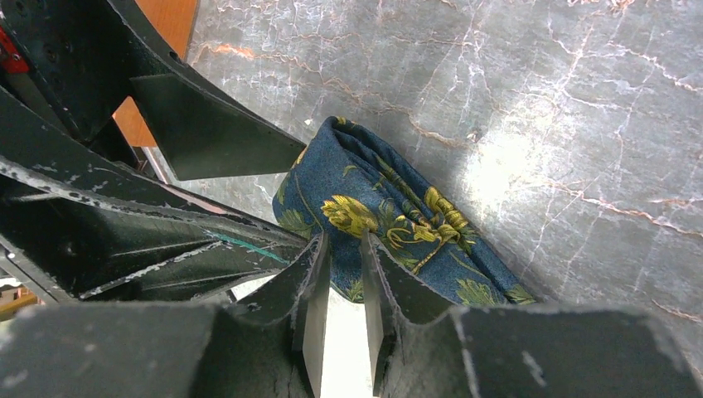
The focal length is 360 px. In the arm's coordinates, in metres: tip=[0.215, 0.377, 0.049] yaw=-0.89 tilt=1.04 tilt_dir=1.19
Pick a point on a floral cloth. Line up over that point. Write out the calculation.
Floral cloth: at (352, 190)
Spot straight below the gripper: (345, 240)
Offset right in the picture: about 0.006 m
Offset up in the picture: about 0.021 m
Picture right, in the arm's axes = (cos(yaw), sin(yaw)) = (cos(-0.89), sin(-0.89)) = (0.629, -0.777)
Picture up, in the arm's axes = (-sin(yaw), cos(yaw)) = (0.777, 0.629)
Move = offset right * picture right + offset up * picture up = 0.006 * (0.629, -0.777) + 0.021 * (0.777, 0.629) = (0.020, 0.009) m
Goal = tip + move = (0.215, 0.377) + (0.020, 0.009) = (0.235, 0.386) m
Distance to move = sqrt(0.020^2 + 0.009^2) = 0.022 m
Already lined up (within 0.02 m)? 0.022 >= 0.02, so no
